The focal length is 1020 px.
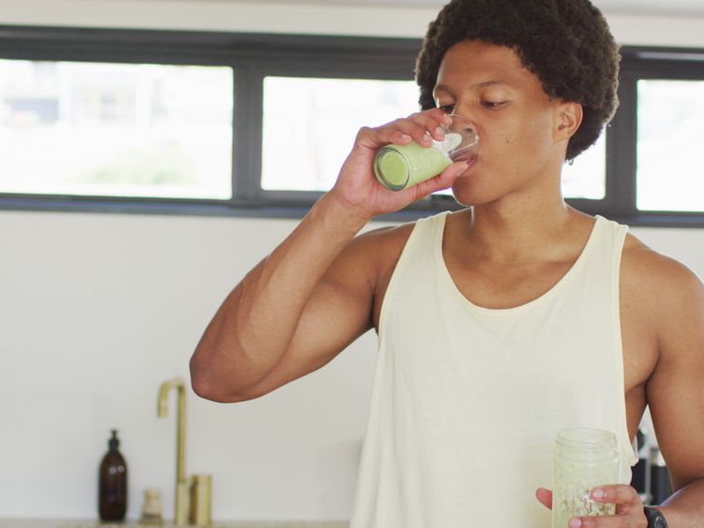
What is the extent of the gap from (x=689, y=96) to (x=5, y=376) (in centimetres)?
211

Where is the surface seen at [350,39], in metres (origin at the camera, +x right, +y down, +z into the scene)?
(0.00, -0.62, 2.80)

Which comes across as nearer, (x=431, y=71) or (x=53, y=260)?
(x=431, y=71)

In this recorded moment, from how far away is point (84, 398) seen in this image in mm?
2763

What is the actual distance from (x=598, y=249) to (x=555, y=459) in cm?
34

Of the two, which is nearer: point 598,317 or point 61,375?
point 598,317

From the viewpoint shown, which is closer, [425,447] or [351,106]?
[425,447]

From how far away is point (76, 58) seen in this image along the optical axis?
2.86 metres

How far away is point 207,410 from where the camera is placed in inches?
109

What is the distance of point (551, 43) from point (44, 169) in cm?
196

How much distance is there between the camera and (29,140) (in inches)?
113

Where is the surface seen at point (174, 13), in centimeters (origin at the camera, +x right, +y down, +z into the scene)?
(-48, -68, 277)

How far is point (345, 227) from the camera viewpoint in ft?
3.88

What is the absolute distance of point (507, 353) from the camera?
119 centimetres

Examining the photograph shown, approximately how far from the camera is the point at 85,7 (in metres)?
2.76

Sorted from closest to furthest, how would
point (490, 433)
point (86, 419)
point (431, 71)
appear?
point (490, 433) < point (431, 71) < point (86, 419)

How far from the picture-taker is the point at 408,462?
121 cm

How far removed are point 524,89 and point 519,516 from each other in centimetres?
51

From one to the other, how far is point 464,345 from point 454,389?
0.05 m

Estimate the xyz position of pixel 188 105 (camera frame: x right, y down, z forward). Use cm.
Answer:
(-46, -45, 289)

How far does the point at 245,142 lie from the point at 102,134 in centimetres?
41

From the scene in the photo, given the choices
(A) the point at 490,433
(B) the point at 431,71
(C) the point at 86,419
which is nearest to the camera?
(A) the point at 490,433

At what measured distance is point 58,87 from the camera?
287 centimetres
